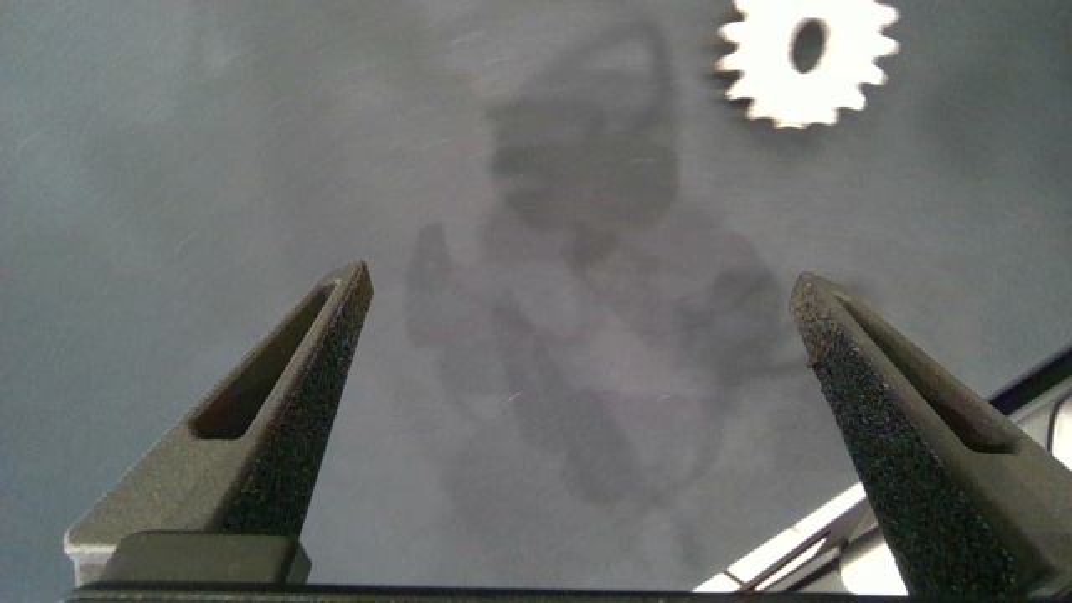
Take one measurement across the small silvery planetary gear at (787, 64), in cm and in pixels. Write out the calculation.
Real size ≈ 4.3 cm
Edge pixels: (717, 64), (875, 64)
Size in pixels = 875 − 717 = 158 px
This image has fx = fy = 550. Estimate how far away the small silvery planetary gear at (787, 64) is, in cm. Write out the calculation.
Depth = focal length × real size / size in pixels = 550 × 4.3 / 158 = 15.0 cm
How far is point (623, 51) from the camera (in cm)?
17.0
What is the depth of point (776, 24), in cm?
14.5
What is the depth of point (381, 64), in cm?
17.2
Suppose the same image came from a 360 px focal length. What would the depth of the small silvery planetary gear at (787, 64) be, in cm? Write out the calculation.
Depth = focal length × real size / size in pixels = 360 × 4.3 / 158 = 9.8 cm
